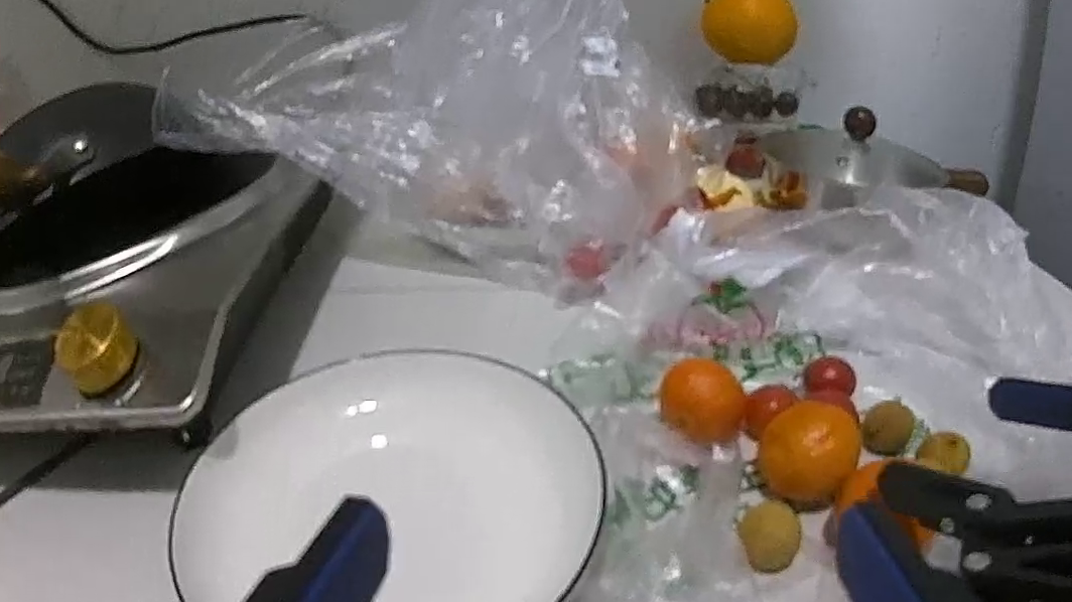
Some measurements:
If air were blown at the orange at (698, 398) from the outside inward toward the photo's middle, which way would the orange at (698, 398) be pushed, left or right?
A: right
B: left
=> B
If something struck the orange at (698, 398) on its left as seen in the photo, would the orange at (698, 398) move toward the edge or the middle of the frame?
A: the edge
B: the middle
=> A
